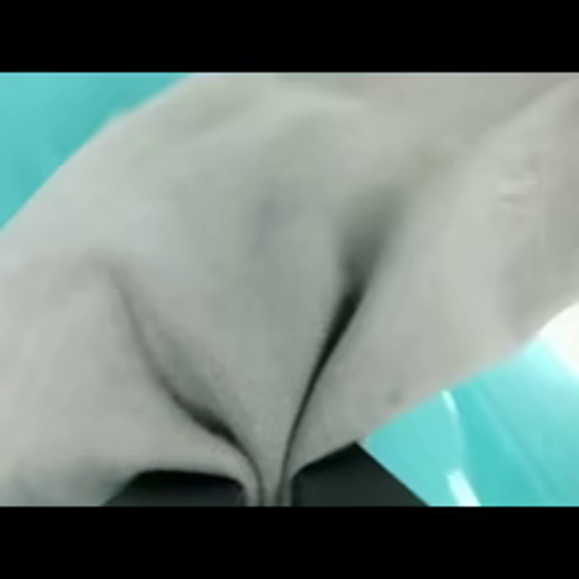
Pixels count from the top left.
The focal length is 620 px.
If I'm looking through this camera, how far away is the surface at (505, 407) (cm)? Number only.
48.9
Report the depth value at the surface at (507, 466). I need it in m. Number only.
0.481
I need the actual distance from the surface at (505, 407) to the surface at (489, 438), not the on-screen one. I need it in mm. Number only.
28
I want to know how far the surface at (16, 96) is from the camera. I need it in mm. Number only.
438
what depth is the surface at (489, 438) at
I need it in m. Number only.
0.482
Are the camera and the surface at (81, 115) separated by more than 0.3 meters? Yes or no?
yes
